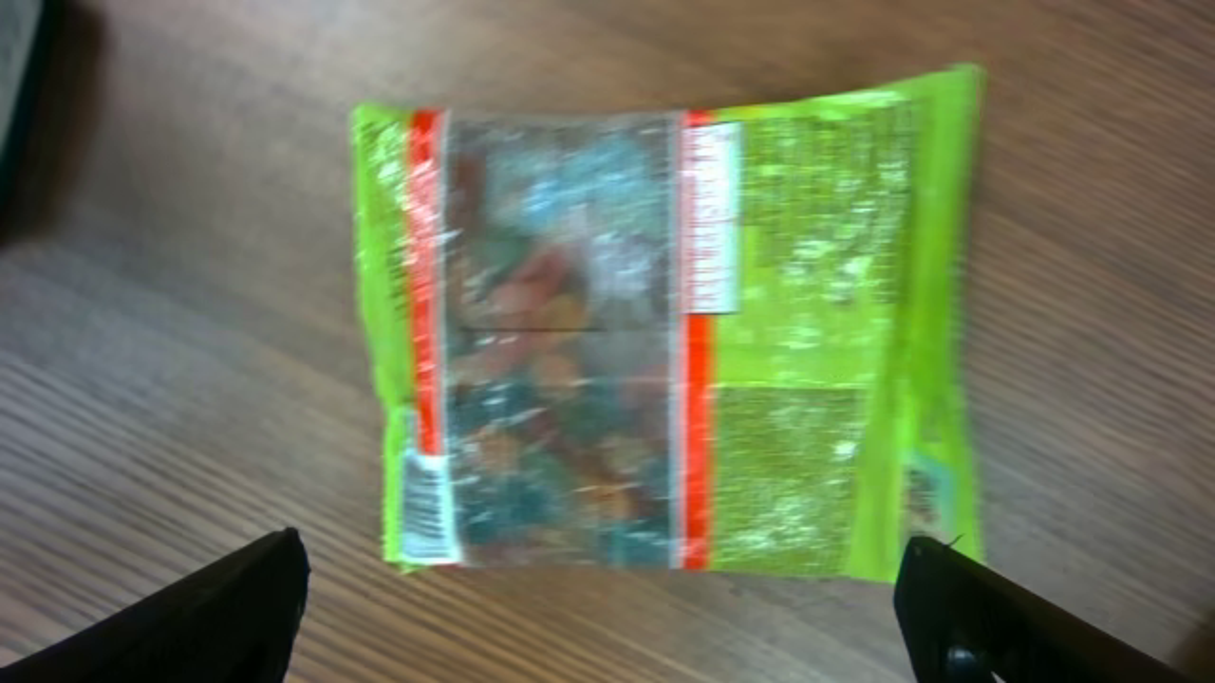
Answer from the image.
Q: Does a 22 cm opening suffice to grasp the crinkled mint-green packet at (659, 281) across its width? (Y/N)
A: Y.
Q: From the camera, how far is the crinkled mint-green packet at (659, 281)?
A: About 16.5 cm.
